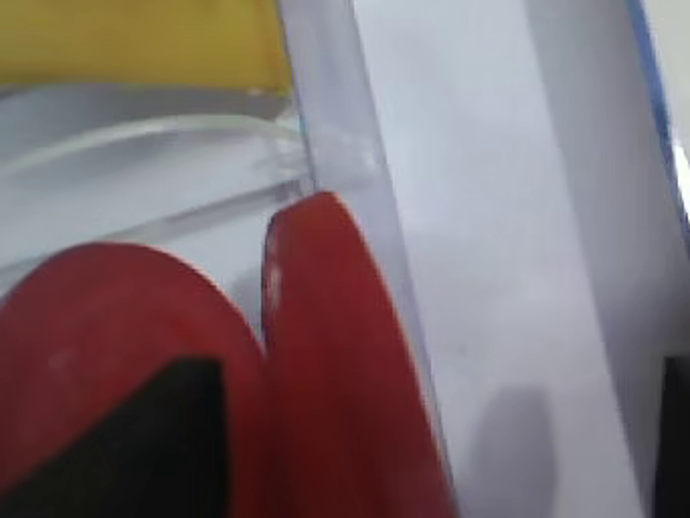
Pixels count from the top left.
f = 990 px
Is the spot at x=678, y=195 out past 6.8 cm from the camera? Yep.
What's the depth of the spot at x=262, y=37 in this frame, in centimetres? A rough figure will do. Approximately 17 cm.
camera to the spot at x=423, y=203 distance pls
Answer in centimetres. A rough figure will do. Approximately 18 cm.
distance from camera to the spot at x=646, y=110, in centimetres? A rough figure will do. Approximately 16 cm.
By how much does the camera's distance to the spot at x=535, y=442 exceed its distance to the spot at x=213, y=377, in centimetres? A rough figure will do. Approximately 5 cm.
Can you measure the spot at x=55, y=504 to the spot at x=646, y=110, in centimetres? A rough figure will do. Approximately 11 cm.
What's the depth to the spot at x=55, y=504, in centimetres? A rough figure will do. Approximately 9 cm.
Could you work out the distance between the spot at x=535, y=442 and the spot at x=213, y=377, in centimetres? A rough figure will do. Approximately 7 cm.
